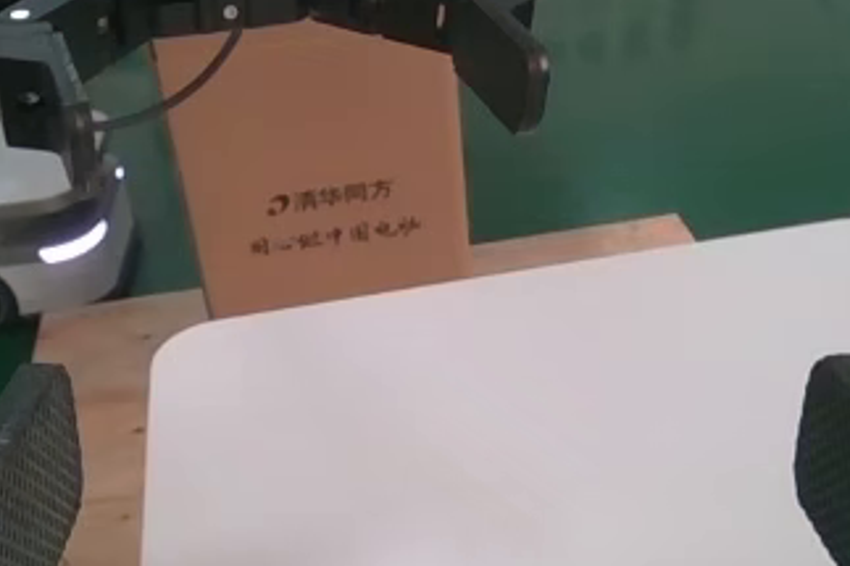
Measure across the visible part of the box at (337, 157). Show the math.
Physical size: about 36.8 cm
Endpoints: (182, 183), (459, 137)
Apparent size = sqrt((459 - 182)^2 + (183 - 137)^2) = 281 px
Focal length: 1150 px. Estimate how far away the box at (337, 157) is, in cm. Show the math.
Distance from the camera = focal length * physical size / apparent size = 1150 * 36.8 / 281 = 150.6 cm
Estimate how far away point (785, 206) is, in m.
2.12
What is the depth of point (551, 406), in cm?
71.1
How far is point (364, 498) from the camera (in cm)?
65.1
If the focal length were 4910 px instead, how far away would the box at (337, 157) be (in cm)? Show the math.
Distance from the camera = focal length * physical size / apparent size = 4910 * 36.8 / 281 = 643.0 cm
